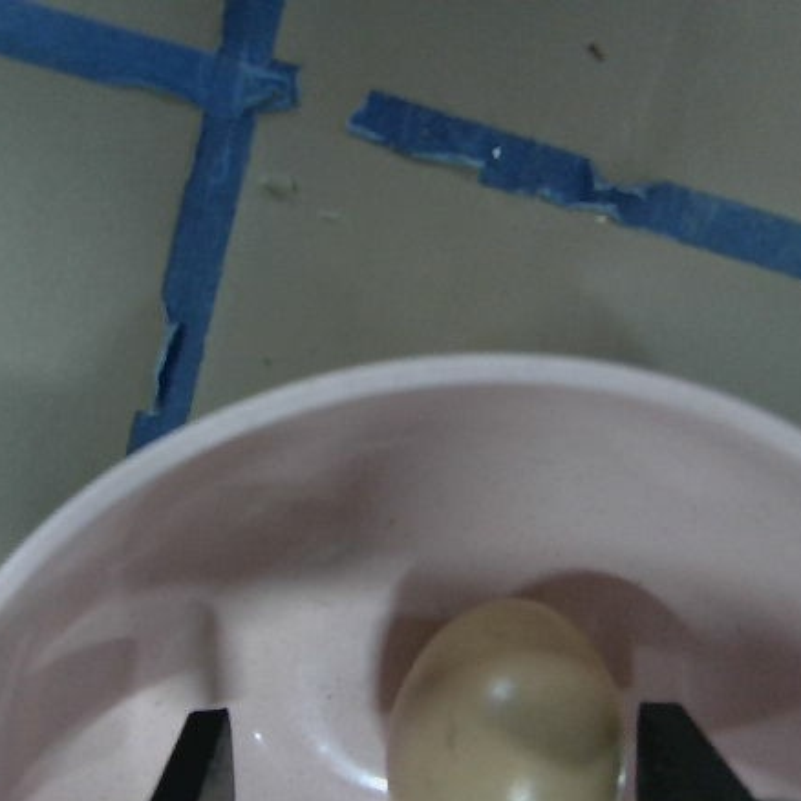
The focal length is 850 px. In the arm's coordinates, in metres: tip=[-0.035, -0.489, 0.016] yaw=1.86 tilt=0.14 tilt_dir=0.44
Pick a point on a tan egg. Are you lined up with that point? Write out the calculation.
Tan egg: at (507, 734)
Where the gripper would land: (430, 745)
Error right in the picture ≈ 0.011 m
Error up in the picture ≈ 0.013 m
Picture right, in the arm's axes = (cos(yaw), sin(yaw)) = (cos(1.86), sin(1.86)) = (-0.285, 0.958)
Picture up, in the arm's axes = (-sin(yaw), cos(yaw)) = (-0.958, -0.285)
Move = error right × picture right + error up × picture up = 0.011 × (-0.285, 0.958) + 0.013 × (-0.958, -0.285) = (-0.016, 0.007) m
Goal = tip + move = (-0.035, -0.489) + (-0.016, 0.007) = (-0.051, -0.482) m
Length of the move = √((-0.016)² + 0.007²) = 0.017 m
Lined up (within 0.02 m)? 0.017 < 0.02, so yes
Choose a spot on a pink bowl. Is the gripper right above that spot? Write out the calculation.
Pink bowl: at (143, 551)
Where the gripper would land: (430, 745)
Error right in the picture ≈ -0.052 m
Error up in the picture ≈ 0.038 m
Picture right, in the arm's axes = (cos(yaw), sin(yaw)) = (cos(1.86), sin(1.86)) = (-0.285, 0.958)
Picture up, in the arm's axes = (-sin(yaw), cos(yaw)) = (-0.958, -0.285)
Move = error right × picture right + error up × picture up = -0.052 × (-0.285, 0.958) + 0.038 × (-0.958, -0.285) = (-0.022, -0.061) m
Goal = tip + move = (-0.035, -0.489) + (-0.022, -0.061) = (-0.057, -0.550) m
Length of the move = √((-0.022)² + (-0.061)²) = 0.065 m
Lined up (within 0.02 m)? 0.065 ≥ 0.02, so no
